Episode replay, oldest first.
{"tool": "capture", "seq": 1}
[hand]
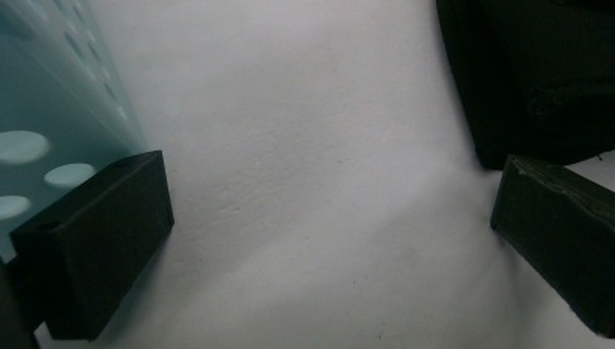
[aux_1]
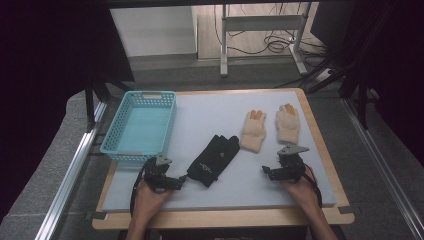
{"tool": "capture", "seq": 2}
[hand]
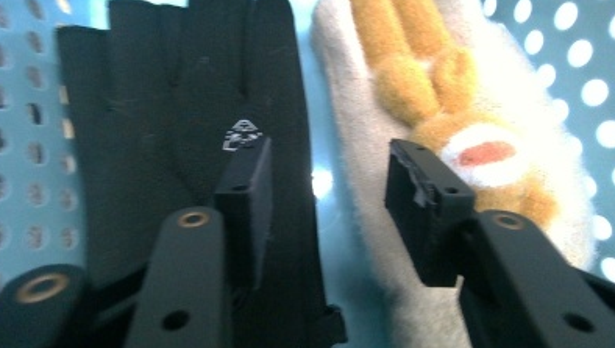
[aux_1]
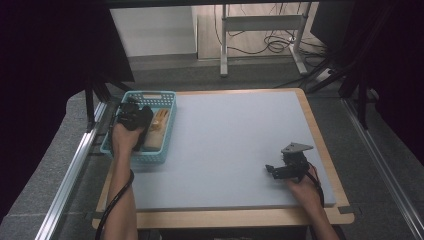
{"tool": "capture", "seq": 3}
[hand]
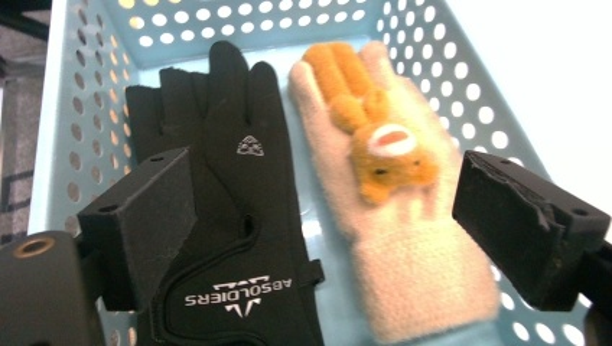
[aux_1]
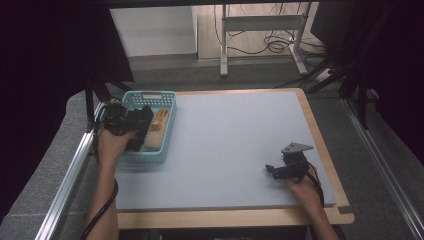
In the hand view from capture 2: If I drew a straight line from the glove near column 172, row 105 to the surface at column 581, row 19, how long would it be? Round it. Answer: The real-world distance between the glove near column 172, row 105 and the surface at column 581, row 19 is approximately 15 cm.
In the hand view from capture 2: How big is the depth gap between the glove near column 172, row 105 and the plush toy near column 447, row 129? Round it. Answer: From the viewpoint, the glove near column 172, row 105 is farther than the plush toy near column 447, row 129 by approximately 2 cm.
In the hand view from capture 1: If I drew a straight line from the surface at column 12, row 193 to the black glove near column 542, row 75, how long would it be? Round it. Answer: From the surface at column 12, row 193 to the black glove near column 542, row 75 it is 13 cm.
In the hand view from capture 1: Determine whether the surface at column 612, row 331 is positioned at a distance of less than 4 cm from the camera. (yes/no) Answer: No.
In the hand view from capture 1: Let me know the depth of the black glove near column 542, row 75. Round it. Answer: The black glove near column 542, row 75 is at a depth of 8 cm.
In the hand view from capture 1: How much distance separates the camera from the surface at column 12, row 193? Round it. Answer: From the lens, the surface at column 12, row 193 is about 7 cm away.
